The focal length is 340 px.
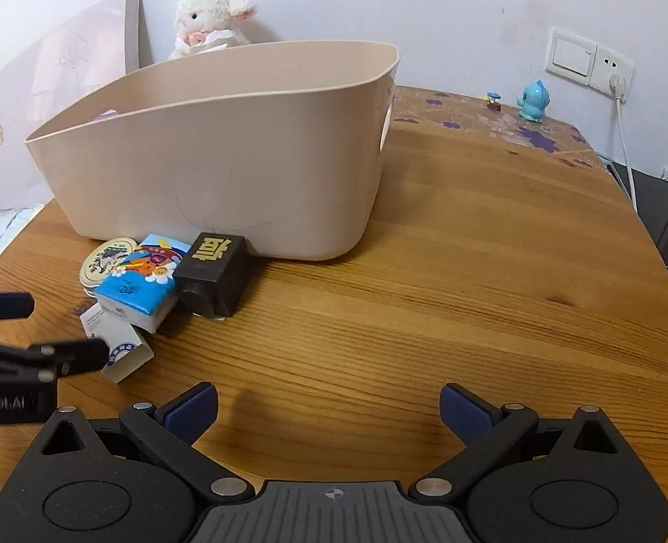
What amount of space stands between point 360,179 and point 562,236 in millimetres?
192

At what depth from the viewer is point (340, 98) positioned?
0.471ft

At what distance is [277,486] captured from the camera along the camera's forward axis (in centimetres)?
5.5

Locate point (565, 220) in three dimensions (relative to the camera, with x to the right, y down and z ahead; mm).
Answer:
(214, -53, 271)

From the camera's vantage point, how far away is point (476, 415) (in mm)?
99

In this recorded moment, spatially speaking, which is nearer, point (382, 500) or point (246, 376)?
point (382, 500)

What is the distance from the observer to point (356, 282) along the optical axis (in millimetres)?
219

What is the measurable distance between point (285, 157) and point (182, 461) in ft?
0.462

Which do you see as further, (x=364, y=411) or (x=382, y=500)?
(x=364, y=411)

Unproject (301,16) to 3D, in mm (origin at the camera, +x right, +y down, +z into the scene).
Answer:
(-57, -461, 501)

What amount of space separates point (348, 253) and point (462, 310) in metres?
0.086

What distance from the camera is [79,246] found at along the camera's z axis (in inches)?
10.53

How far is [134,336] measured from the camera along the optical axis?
0.174 meters

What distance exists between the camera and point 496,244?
0.802 ft

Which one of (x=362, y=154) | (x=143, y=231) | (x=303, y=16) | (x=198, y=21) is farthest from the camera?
(x=303, y=16)

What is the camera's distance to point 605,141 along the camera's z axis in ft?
1.565

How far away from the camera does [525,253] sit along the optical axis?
0.237 m

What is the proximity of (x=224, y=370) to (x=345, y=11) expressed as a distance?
595 millimetres

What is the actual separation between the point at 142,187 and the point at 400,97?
17.42 inches

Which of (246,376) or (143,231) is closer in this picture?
(246,376)

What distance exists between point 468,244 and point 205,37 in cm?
52.9

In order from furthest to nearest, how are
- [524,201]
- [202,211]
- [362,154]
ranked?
[524,201]
[202,211]
[362,154]

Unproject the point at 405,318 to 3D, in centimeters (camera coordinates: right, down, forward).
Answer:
(4.2, 2.7, 19.8)
